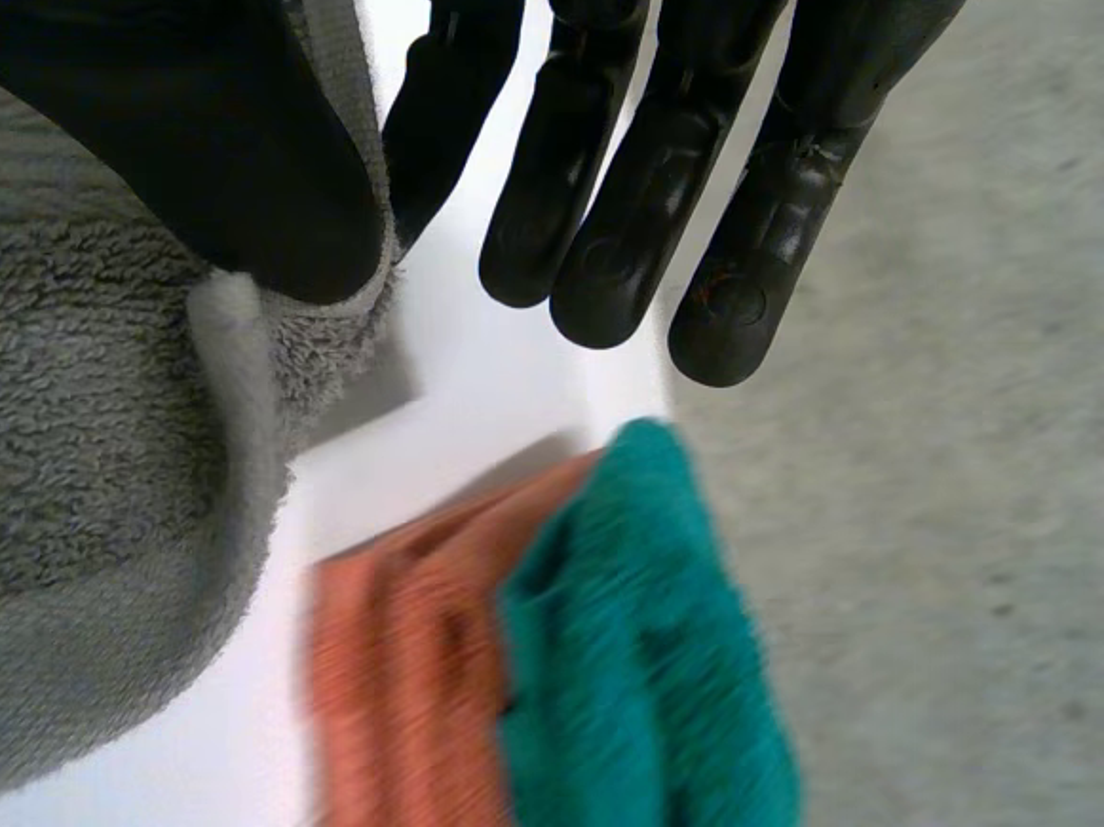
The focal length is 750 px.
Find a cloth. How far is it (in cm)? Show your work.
Position in the image: (641, 721)
Edge pixels: (506, 627), (749, 623)
Span in the image = √((749 - 506)² + (627 - 623)²) = 243 px
Actual span ≈ 5.5 cm
Depth = focal length · actual span / span in the image = 750 · 5.5 / 243 = 17.0 cm
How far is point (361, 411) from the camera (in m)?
0.249
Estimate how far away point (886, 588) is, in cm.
53.3
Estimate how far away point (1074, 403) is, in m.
0.464
